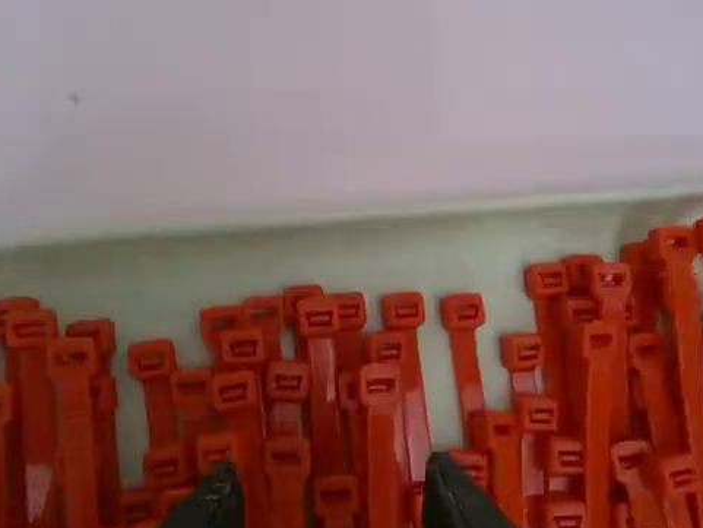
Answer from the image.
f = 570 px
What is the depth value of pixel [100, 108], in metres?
0.141
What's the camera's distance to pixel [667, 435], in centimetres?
12.8
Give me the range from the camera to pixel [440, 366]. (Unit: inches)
5.3
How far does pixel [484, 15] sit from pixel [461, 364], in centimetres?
9.8
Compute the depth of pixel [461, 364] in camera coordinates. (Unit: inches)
5.2
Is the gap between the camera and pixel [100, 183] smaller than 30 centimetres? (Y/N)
Y
